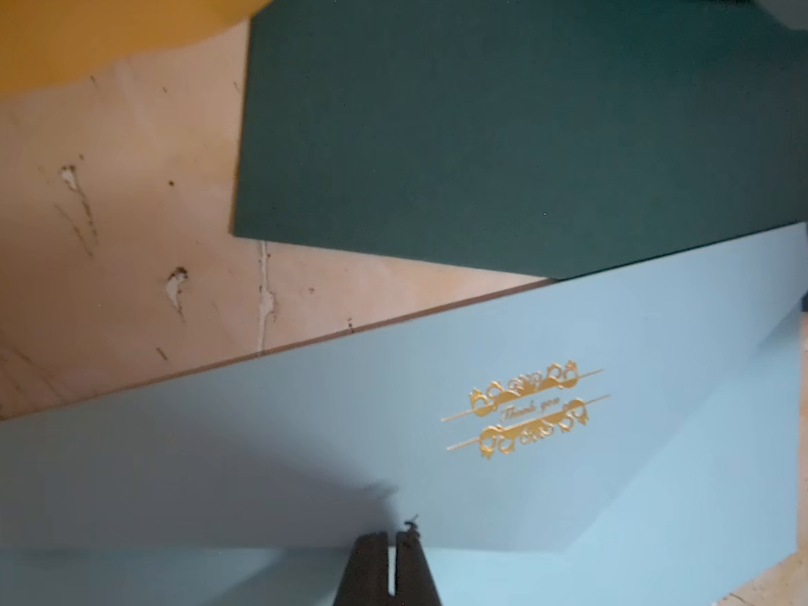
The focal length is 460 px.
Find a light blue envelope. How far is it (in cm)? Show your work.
Location: (483, 419)
Opposite edges: (31, 548), (727, 374)
Size in the image = √((727 − 31)² + (548 − 374)²) = 717 px
Actual size ≈ 17.7 cm
Distance from the camera = focal length × actual size / size in the image = 460 × 17.7 / 717 = 11.4 cm
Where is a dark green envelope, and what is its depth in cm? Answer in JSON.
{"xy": [543, 91], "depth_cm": 10.7}
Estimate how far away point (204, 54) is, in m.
0.082
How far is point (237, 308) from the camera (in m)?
0.088
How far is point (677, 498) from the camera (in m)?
0.140
